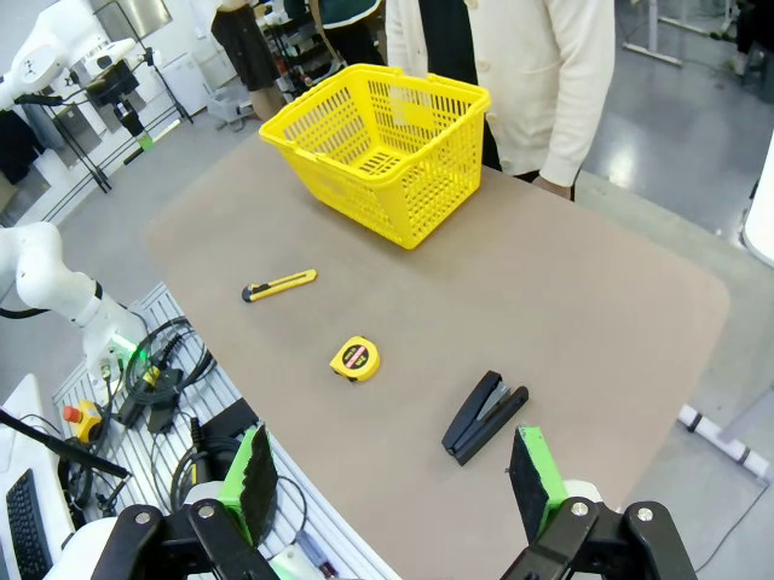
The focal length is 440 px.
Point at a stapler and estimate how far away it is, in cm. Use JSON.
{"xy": [492, 404], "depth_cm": 51.2}
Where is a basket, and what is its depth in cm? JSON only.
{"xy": [382, 141], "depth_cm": 88.9}
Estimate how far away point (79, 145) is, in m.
3.406
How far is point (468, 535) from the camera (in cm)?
44.8
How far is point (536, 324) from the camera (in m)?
0.580
